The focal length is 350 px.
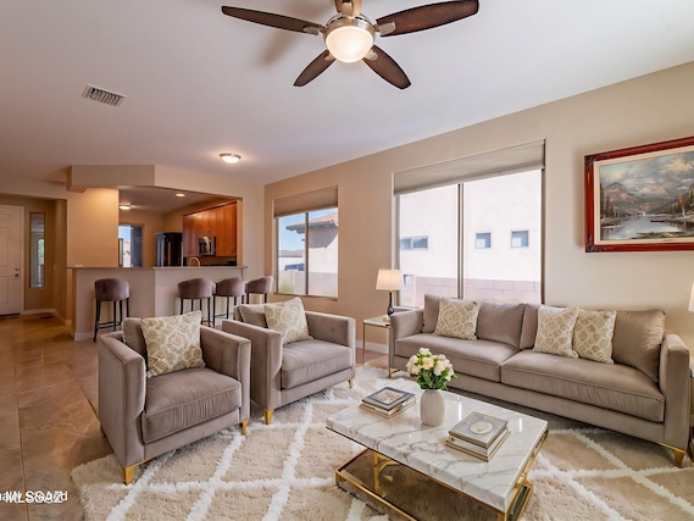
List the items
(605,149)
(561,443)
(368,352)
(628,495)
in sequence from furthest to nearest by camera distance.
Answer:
(368,352) → (605,149) → (561,443) → (628,495)

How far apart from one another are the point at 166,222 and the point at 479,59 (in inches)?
359

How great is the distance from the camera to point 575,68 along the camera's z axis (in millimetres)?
2709

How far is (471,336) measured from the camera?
10.9 ft

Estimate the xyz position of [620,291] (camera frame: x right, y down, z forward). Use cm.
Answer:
(227, 25, 293)

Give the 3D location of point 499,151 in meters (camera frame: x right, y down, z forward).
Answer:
(1.57, -1.12, 3.63)

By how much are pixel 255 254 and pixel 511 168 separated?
15.1 ft

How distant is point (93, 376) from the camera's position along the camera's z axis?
357cm

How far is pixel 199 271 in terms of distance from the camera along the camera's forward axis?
5975mm

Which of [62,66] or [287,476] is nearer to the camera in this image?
[287,476]

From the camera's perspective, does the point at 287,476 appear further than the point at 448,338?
No

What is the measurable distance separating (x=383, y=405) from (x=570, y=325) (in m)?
1.82

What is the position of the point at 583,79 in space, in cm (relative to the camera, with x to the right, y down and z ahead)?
(192, -147, 287)

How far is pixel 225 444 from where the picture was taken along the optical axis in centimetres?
228

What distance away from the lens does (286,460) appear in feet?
6.92

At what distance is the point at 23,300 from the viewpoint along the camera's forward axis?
23.1 ft

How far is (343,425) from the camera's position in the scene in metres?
1.81

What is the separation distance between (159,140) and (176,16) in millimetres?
2459

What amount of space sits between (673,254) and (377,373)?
2.68 m

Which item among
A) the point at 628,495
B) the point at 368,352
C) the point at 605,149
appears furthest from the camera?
the point at 368,352

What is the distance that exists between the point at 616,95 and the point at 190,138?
4268 mm

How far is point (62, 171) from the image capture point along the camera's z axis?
5453 mm
